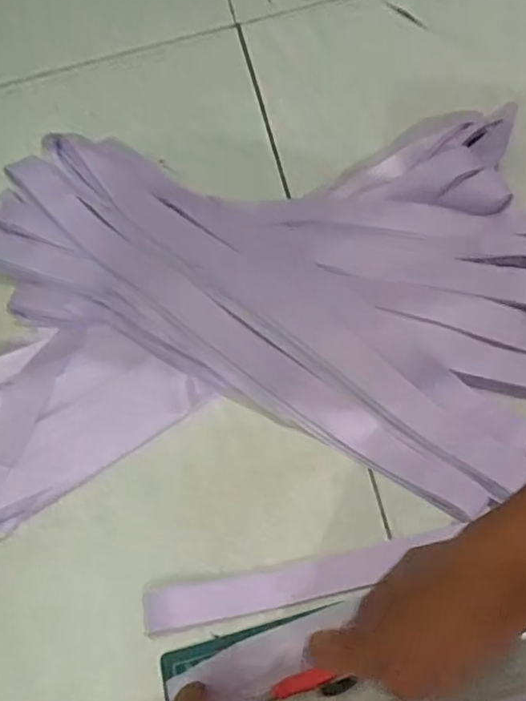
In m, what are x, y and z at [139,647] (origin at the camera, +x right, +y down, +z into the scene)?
(-0.087, 0.209, 0.409)

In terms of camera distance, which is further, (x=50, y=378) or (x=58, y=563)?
(x=50, y=378)

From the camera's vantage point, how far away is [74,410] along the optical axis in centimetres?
51.4

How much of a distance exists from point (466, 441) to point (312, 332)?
0.472 feet

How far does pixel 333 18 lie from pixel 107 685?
0.67 meters

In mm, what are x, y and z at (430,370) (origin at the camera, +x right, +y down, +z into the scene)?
(129, 17, 458)

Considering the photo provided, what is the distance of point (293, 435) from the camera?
46.9 cm

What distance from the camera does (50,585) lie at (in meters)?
0.45

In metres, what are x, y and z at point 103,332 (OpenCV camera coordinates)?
(-0.126, -0.008, 0.541)

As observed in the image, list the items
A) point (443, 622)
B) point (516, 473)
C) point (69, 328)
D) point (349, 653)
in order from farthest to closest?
point (69, 328) → point (516, 473) → point (349, 653) → point (443, 622)

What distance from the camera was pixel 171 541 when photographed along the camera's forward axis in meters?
0.45

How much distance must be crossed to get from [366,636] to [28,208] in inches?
18.45

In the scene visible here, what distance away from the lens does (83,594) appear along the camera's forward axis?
0.44 metres

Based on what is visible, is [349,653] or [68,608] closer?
[349,653]

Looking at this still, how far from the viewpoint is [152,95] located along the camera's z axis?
0.71 m

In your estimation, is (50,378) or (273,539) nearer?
(273,539)

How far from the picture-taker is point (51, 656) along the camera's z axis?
16.69 inches

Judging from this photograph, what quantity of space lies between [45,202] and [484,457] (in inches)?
17.03

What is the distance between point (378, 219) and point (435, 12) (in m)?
0.29

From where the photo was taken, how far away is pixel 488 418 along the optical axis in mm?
434

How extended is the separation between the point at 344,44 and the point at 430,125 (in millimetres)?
171

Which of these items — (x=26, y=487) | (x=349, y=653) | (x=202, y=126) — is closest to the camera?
(x=349, y=653)

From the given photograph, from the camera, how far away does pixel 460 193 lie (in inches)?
20.86
